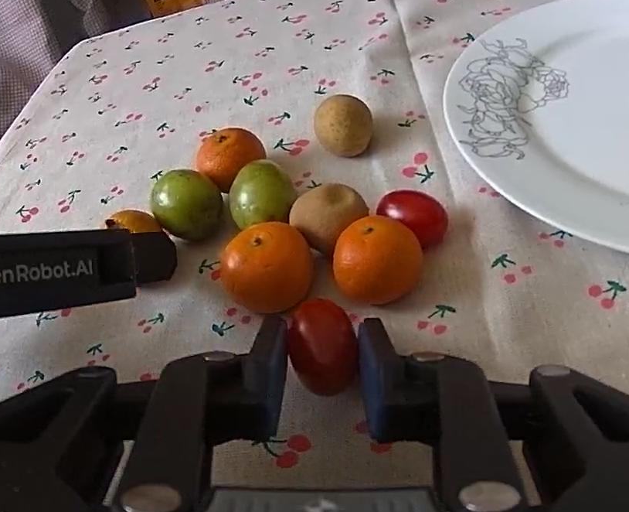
(1) How far back from the lens is the point at (189, 224)? No need to be exact.
Solution: The point at (189, 224) sits about 231mm away.
(2) How far away from the viewer does the point at (255, 66) sit? No need to be exact.
Solution: About 342mm from the camera.
(3) Which is farther away in this picture, the point at (41, 38) or the point at (288, 397)?
Solution: The point at (41, 38) is the farther one.
(4) The point at (255, 66) is how far from the point at (189, 224)? No need to be exact.
Solution: ~153mm
